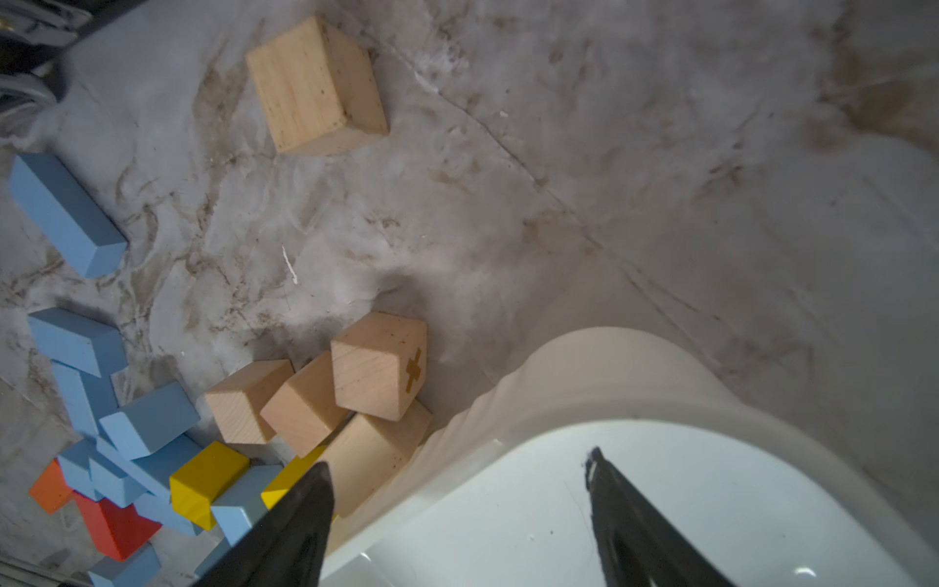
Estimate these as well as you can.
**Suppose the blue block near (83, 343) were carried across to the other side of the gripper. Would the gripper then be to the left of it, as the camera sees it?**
Yes

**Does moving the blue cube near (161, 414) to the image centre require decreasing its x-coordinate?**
No

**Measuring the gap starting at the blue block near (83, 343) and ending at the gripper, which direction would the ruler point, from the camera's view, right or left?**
Right

